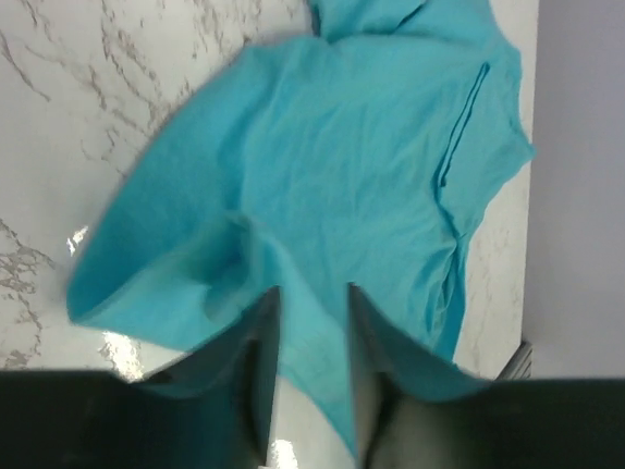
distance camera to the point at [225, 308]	22.5 cm
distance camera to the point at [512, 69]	51.9 cm
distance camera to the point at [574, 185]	67.6 cm
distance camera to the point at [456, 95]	43.6 cm
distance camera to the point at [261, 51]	24.8 cm
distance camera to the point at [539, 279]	76.6 cm
